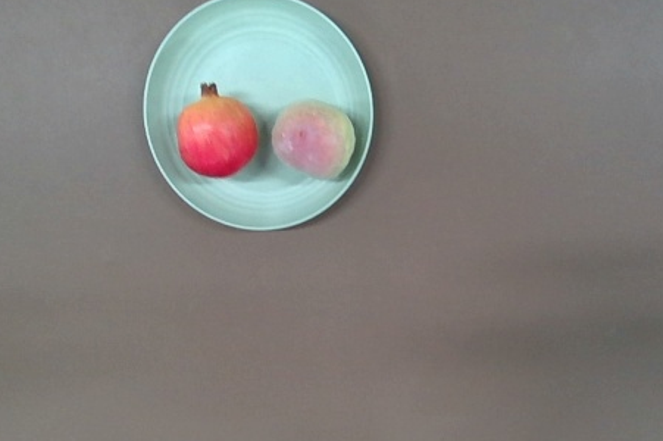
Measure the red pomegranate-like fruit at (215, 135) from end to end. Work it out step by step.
Real span ≈ 7.6 cm
Endpoints: (181, 111), (250, 159)
Span in the image = √((250 − 181)² + (159 − 111)²) = 84 px
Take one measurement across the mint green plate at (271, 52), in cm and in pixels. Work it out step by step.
Real span ≈ 22.8 cm
Endpoints: (144, 110), (372, 110)
Span in the image = 372 − 144 = 228 px
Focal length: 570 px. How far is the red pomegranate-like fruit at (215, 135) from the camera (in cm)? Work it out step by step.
Distance from the camera = focal length × real span ÷ span in the image = 570 × 7.6 ÷ 84 = 51.6 cm
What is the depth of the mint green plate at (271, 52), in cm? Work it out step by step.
Distance from the camera = focal length × real span ÷ span in the image = 570 × 22.8 ÷ 228 = 57.0 cm
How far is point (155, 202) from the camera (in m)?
0.614
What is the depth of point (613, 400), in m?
0.634
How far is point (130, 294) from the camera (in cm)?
64.2
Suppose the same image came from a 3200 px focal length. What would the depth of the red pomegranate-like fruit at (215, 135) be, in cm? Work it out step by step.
Distance from the camera = focal length × real span ÷ span in the image = 3200 × 7.6 ÷ 84 = 289.5 cm
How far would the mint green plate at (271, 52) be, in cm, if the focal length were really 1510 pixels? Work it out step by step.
Distance from the camera = focal length × real span ÷ span in the image = 1510 × 22.8 ÷ 228 = 151.0 cm
